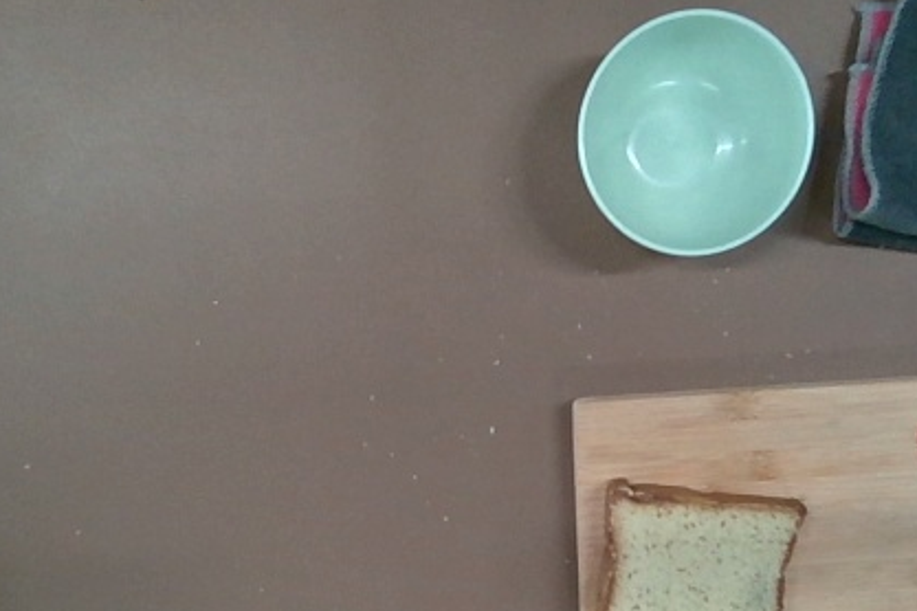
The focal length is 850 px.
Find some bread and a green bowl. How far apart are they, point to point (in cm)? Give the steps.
Bread: at (695, 559), depth: about 49.9 cm
Green bowl: at (695, 108), depth: about 46.0 cm
Difference in the image plane: about 25.1 cm
Depth difference = 49.9 - 46.0 = 3.9 cm
Total distance = sqrt(difference in the image plane^2 + depth difference^2) = sqrt(25.1^2 + 3.9^2) = 25.4 cm
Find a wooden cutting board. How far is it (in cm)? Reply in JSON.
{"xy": [880, 574], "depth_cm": 52.1}
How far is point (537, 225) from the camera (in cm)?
49.0
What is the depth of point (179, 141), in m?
0.480
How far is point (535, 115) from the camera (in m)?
0.478
